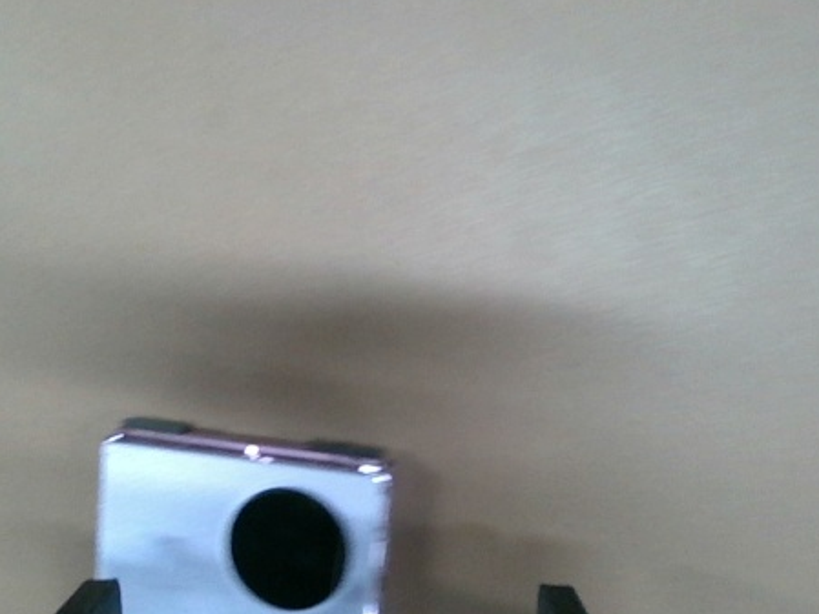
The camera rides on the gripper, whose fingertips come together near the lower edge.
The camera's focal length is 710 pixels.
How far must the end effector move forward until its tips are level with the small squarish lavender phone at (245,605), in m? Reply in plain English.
The small squarish lavender phone at (245,605) lies ahead of the gripper tips, along the gripper axis, by 0.016 meters.
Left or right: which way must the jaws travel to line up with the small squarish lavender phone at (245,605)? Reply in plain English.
Aligning the TCP with the small squarish lavender phone at (245,605) requires a shift to the left.
